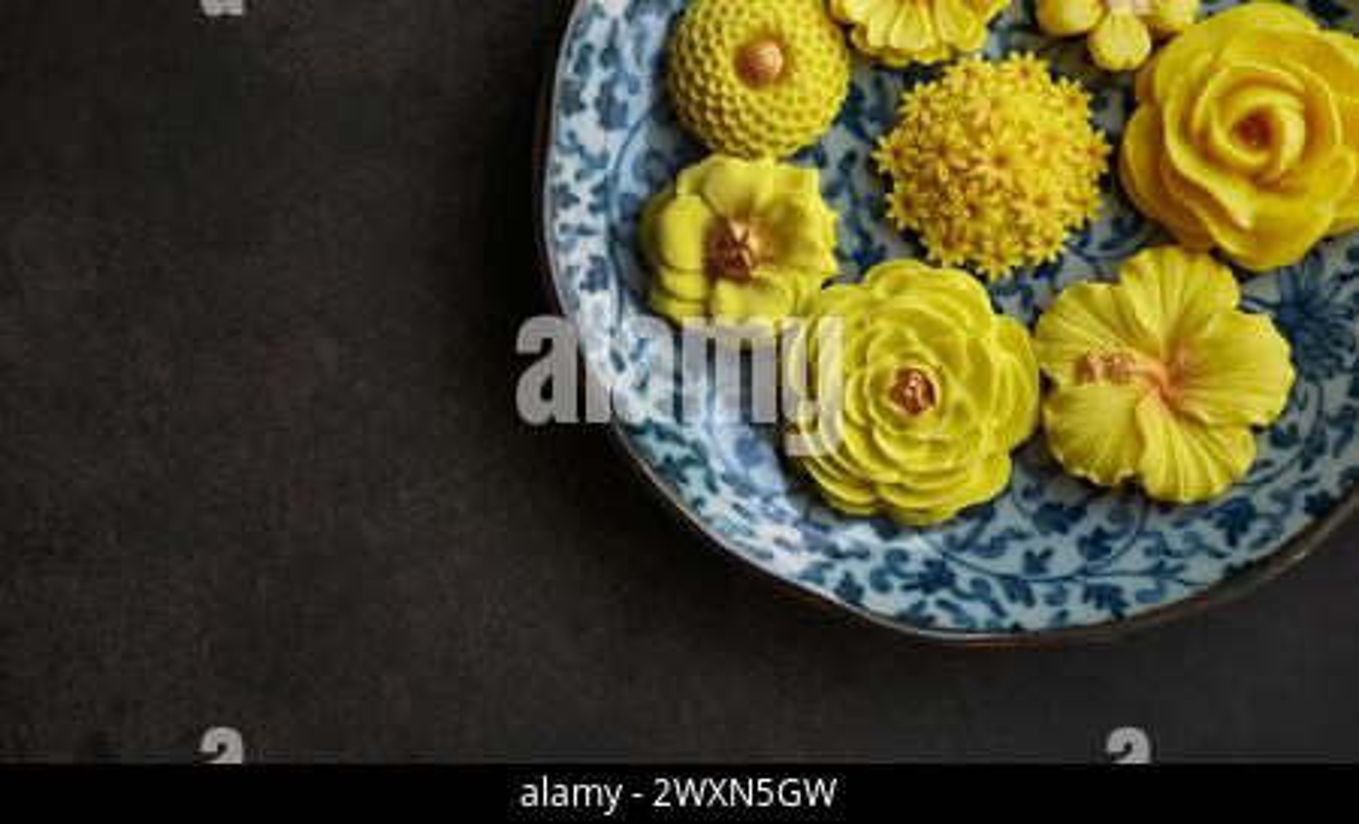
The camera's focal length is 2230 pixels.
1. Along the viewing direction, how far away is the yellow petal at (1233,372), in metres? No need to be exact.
0.41 metres
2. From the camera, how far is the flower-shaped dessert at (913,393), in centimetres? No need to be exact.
42 centimetres
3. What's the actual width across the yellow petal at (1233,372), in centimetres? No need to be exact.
2 centimetres
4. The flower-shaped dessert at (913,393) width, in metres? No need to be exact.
0.05 metres
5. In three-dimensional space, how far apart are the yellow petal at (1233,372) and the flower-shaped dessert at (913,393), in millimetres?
59 millimetres
